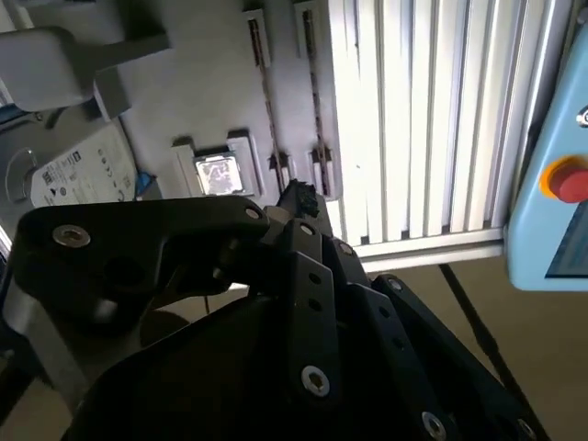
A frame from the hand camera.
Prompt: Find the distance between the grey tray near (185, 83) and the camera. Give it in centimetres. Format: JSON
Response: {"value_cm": 27.5}

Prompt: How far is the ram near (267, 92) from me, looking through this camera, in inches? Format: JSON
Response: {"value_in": 11.0}

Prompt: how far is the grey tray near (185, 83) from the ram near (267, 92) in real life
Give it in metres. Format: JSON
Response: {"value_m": 0.063}

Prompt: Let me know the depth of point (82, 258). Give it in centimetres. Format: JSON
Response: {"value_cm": 6.8}

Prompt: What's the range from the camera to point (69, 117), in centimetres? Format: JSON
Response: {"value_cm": 22.7}

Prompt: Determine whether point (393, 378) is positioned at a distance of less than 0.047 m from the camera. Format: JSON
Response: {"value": false}

